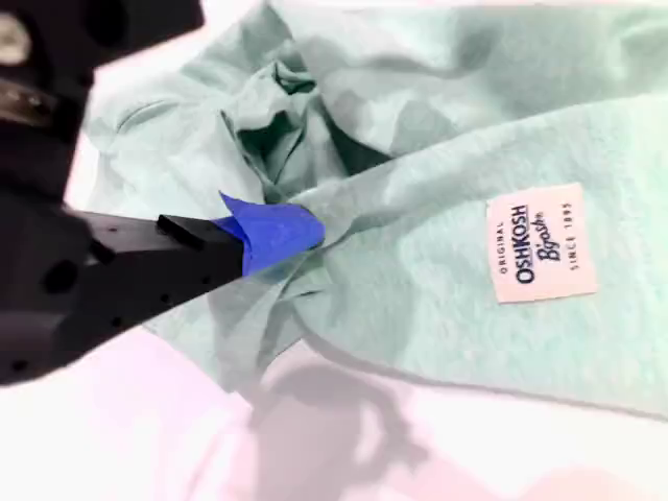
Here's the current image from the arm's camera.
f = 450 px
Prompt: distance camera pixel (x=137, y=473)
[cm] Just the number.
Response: 18.8

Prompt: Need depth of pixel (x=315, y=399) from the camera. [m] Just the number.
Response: 0.141

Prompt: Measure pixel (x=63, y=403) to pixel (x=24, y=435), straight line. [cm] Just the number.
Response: 4.7

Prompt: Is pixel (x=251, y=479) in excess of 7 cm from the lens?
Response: yes

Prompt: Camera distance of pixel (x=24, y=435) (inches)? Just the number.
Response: 9.9

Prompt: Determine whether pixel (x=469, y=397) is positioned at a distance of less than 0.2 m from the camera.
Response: yes

